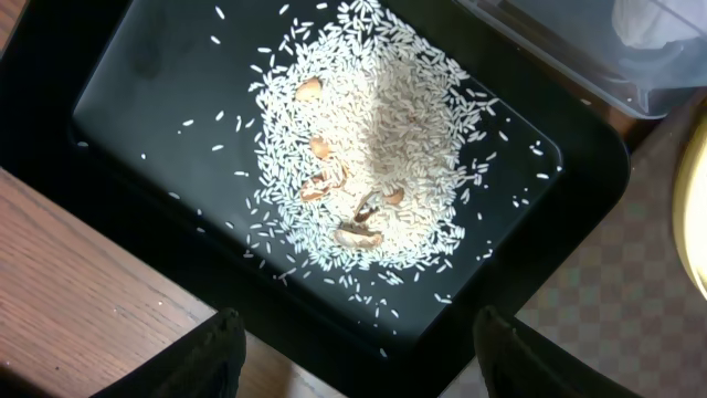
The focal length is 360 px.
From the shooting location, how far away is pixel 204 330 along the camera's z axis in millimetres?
80

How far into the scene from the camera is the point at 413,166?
201 millimetres

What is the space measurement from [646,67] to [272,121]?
0.656ft

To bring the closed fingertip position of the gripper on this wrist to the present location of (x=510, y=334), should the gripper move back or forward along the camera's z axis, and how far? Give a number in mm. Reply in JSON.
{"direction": "back", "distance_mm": 23}

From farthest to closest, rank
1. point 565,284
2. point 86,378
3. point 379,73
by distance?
point 86,378, point 565,284, point 379,73

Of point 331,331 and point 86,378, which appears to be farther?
point 86,378

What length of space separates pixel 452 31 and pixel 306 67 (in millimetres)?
78

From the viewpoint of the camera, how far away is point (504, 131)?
0.200 metres

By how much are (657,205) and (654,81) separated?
0.070 m

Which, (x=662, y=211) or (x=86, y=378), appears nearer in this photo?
(x=662, y=211)

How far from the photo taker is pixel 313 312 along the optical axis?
225mm

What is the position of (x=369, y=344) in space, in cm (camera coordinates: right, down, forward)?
(0.8, 9.2, 22.9)

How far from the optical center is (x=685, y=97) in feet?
0.615

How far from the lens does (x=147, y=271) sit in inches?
8.91

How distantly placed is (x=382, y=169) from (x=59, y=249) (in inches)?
8.28

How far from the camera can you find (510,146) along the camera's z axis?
0.201 m

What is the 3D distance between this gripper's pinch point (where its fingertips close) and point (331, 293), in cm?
13.1

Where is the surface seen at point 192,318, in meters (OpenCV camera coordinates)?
(-0.107, 0.078, 0.232)

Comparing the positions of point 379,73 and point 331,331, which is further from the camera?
point 331,331

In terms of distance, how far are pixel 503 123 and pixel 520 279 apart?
0.086m

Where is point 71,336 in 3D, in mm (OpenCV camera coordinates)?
(-192, 92, 238)

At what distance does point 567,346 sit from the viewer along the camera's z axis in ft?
0.736

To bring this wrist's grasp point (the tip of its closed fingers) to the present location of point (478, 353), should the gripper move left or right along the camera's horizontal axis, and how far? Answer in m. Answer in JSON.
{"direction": "right", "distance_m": 0.031}

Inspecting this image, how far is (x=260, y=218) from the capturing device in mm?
214

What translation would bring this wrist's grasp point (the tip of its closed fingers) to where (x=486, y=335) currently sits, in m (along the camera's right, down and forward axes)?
(0.030, -0.003, -0.014)

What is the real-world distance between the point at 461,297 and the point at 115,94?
23.5 centimetres

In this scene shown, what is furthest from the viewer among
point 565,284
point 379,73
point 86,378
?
point 86,378
